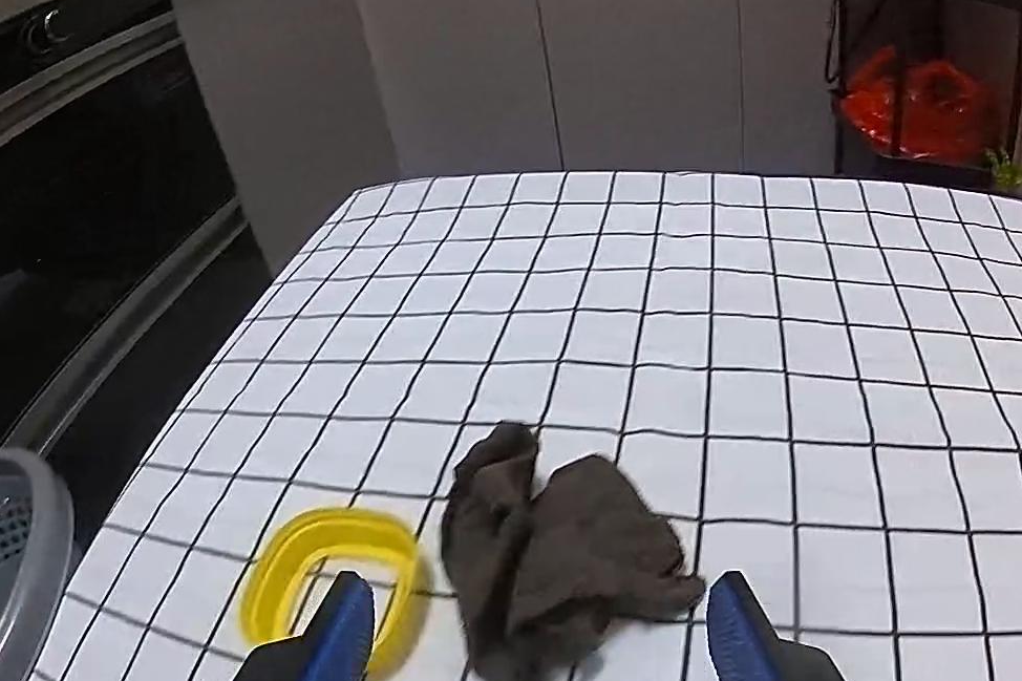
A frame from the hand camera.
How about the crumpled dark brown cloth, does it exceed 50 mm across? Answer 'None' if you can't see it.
Yes
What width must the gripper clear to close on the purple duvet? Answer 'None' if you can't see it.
None
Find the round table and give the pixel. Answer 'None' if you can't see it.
None
